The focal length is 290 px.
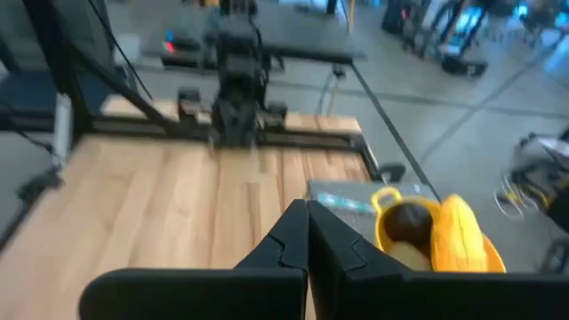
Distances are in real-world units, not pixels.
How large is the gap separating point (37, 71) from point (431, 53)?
461.8 centimetres

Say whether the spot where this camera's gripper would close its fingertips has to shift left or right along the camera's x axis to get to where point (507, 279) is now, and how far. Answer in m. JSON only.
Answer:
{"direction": "right", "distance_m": 0.018}

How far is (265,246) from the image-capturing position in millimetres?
69

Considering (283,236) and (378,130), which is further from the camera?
(378,130)

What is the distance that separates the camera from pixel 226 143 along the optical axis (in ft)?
2.507

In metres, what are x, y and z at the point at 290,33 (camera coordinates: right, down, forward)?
(0.031, -0.482, 1.075)

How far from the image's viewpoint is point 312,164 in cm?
76.4

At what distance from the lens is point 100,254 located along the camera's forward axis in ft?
1.624

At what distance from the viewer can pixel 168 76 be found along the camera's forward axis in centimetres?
278.8

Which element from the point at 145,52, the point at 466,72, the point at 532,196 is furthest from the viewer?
the point at 466,72

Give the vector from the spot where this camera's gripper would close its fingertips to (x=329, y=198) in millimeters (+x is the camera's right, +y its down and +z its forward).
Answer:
(66, 40, 355)

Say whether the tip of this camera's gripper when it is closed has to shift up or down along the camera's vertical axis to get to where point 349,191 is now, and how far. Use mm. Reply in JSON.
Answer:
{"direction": "down", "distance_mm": 31}

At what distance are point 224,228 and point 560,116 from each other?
4580mm

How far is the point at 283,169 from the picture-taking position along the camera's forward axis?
2.407 feet

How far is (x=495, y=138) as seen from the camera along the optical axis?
111.51 inches

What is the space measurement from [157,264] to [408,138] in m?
2.527

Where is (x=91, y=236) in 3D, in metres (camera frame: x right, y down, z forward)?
(-0.345, 0.134, 0.517)

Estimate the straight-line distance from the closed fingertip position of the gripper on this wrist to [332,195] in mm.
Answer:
373

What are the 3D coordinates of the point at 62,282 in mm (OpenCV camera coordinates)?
(-347, 190, 452)

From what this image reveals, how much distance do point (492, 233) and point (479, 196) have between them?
355 mm

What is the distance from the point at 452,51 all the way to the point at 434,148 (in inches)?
98.08

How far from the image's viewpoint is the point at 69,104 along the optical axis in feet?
2.107

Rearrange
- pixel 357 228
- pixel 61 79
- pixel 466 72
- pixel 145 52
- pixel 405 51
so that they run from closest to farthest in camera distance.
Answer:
pixel 357 228
pixel 61 79
pixel 145 52
pixel 466 72
pixel 405 51

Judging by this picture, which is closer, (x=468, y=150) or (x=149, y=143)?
(x=149, y=143)

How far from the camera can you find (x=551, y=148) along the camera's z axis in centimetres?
249.4

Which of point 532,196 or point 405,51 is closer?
point 532,196

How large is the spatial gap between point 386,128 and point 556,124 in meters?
2.287
